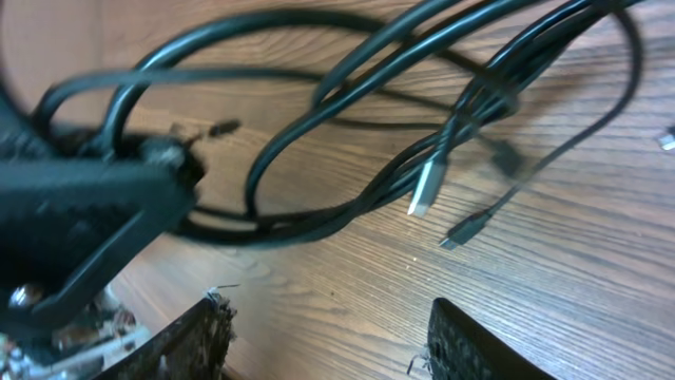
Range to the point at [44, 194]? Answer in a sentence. From the lens, the point at [44, 194] is about 84mm away.
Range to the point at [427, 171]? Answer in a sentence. From the lens, the point at [427, 171] is about 148mm away.
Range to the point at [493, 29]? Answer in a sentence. From the lens, the point at [493, 29] is about 239mm away.
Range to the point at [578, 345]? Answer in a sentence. From the lens, the point at [578, 345] is about 227mm away.
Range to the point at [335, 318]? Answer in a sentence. From the lens, the point at [335, 318] is about 359mm away.
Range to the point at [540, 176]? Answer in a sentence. From the lens, the point at [540, 176] is about 231mm away.
